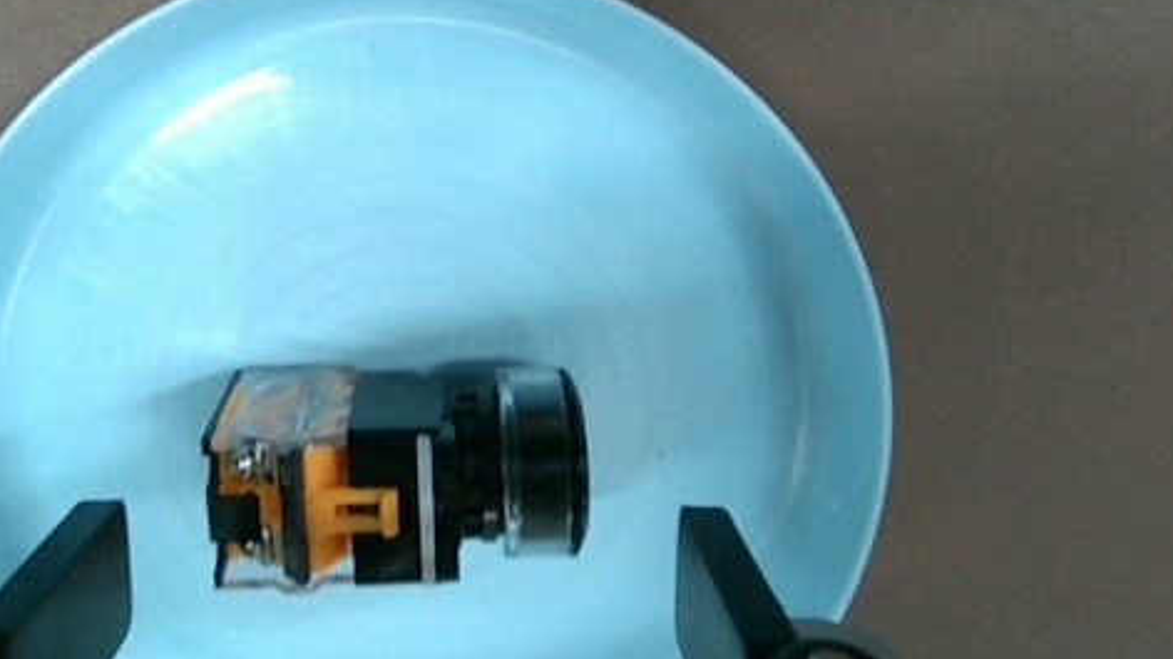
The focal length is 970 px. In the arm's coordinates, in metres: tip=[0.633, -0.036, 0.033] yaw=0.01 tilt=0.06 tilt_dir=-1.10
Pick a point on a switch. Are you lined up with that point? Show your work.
Switch: pixel (393, 481)
Going straight down, the gripper lands at: (402, 555)
Gap right in the picture ~ -0.001 m
Gap up in the picture ~ 0.014 m
Picture right, in the arm's axes = (cos(yaw), sin(yaw)) = (cos(0.01), sin(0.01)) = (1.000, 0.010)
Picture up, in the arm's axes = (-sin(yaw), cos(yaw)) = (-0.010, 1.000)
Move = gap right * picture right + gap up * picture up = -0.001 * (1.000, 0.010) + 0.014 * (-0.010, 1.000) = (-0.001, 0.014) m
New position = tip + move = (0.633, -0.036) + (-0.001, 0.014) = (0.632, -0.022) m
Distance to move = sqrt((-0.001)**2 + 0.014**2) = 0.014 m
Lined up (within 0.02 m)? 0.014 < 0.02, so yes
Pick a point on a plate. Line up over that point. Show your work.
Plate: pixel (403, 125)
Going straight down, the gripper lands at: (402, 555)
Gap right in the picture ~ 0.001 m
Gap up in the picture ~ 0.072 m
Picture right, in the arm's axes = (cos(yaw), sin(yaw)) = (cos(0.01), sin(0.01)) = (1.000, 0.010)
Picture up, in the arm's axes = (-sin(yaw), cos(yaw)) = (-0.010, 1.000)
Move = gap right * picture right + gap up * picture up = 0.001 * (1.000, 0.010) + 0.072 * (-0.010, 1.000) = (0.000, 0.072) m
New position = tip + move = (0.633, -0.036) + (0.000, 0.072) = (0.633, 0.036) m
Distance to move = sqrt(0.000**2 + 0.072**2) = 0.072 m
Lined up before moving (within 0.02 m)? 0.072 >= 0.02, so no
